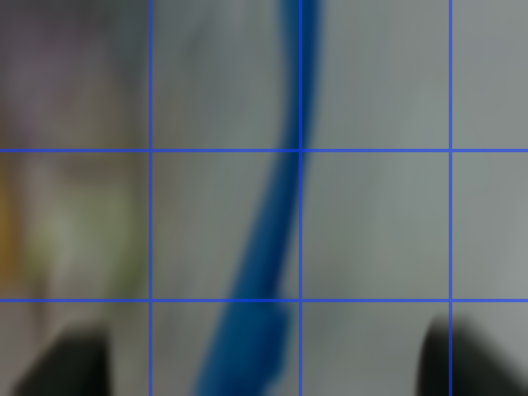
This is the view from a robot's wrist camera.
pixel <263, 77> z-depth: 22.8 cm
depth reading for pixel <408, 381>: 20.6 cm
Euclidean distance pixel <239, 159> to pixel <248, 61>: 2.5 cm
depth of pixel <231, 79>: 22.9 cm
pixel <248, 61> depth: 22.9 cm
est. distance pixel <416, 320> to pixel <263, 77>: 7.0 cm
